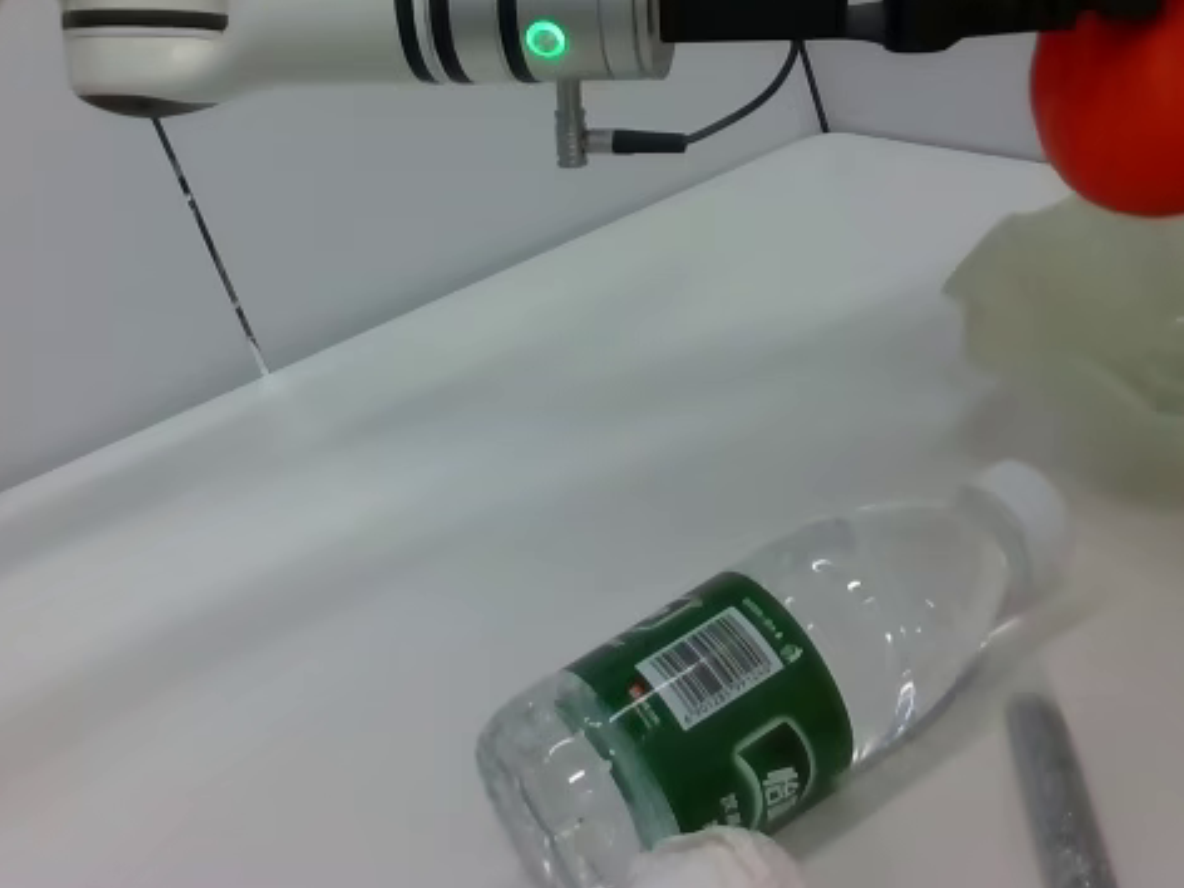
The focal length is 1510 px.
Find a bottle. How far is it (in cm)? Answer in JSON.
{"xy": [723, 716], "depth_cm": 37.1}
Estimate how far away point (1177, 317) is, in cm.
58.3
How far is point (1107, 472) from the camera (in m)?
0.514
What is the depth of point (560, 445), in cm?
68.5
